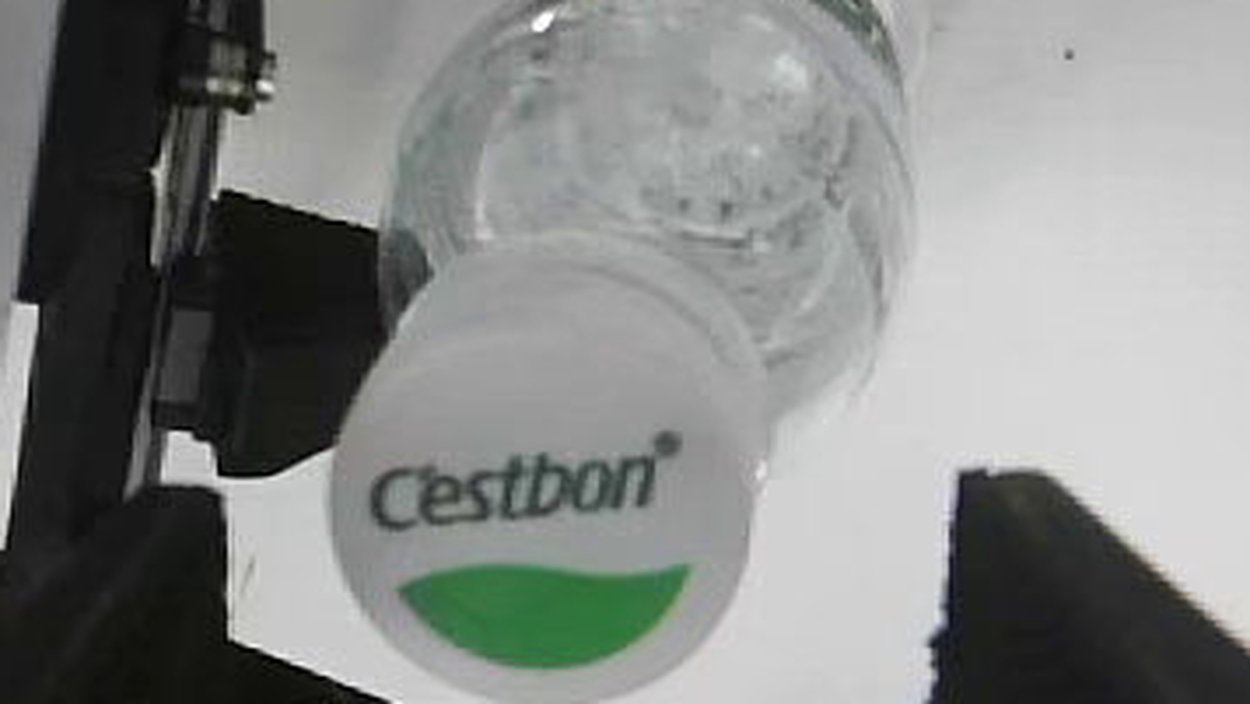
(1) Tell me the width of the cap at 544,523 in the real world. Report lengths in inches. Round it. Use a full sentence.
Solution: The width of the cap at 544,523 is 1 inch.
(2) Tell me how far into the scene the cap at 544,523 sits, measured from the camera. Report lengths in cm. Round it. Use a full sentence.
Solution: The cap at 544,523 has a depth from the camera of 12 centimeters.
